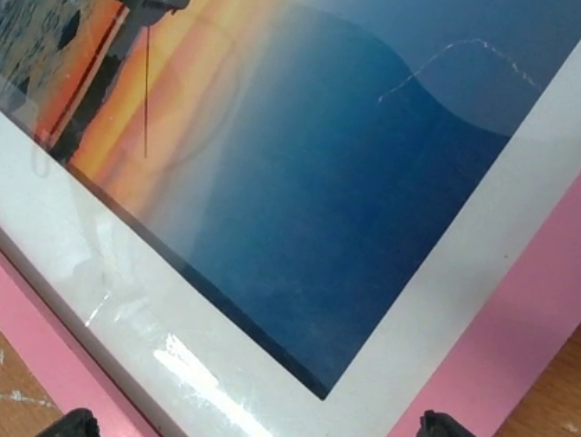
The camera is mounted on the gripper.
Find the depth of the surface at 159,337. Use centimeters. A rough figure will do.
20 cm
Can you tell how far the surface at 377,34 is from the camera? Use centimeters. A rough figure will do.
18 cm
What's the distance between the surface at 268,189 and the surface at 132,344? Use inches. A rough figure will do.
3 in
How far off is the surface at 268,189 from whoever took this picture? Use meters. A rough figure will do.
0.19 m
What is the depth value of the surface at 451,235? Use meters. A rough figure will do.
0.16 m
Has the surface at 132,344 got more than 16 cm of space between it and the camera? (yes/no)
yes
